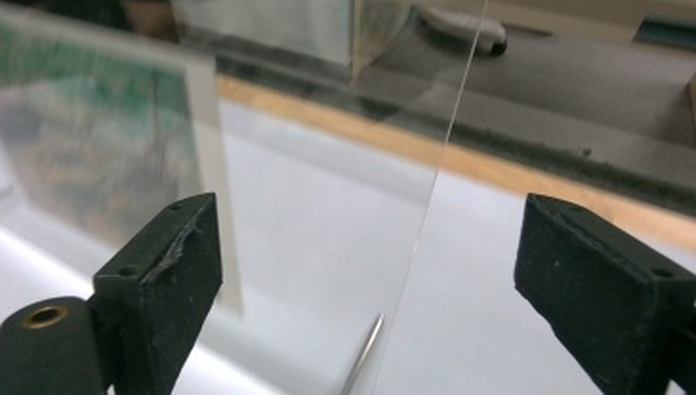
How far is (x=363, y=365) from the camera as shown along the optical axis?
0.240 m

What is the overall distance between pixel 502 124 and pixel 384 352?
1300mm

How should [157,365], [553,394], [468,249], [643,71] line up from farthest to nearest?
[643,71] → [468,249] → [553,394] → [157,365]

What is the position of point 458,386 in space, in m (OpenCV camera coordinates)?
(0.062, 0.106, 0.235)

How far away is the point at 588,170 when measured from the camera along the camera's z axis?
1.265 metres

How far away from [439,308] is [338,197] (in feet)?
0.376

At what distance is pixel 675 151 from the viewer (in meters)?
1.328

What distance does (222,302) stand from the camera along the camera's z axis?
0.263 metres

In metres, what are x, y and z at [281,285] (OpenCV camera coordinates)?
(-0.044, 0.058, 0.273)

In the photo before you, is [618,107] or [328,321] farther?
[618,107]

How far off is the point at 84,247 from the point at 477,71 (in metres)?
1.581

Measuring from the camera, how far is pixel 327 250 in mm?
294

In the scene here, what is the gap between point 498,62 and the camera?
65.53 inches

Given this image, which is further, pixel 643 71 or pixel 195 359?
pixel 643 71

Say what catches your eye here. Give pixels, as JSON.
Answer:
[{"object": "clear stand", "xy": [462, 105]}]

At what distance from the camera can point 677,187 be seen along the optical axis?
122.5cm

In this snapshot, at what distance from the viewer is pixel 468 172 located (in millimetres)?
362

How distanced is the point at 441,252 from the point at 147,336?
0.252m
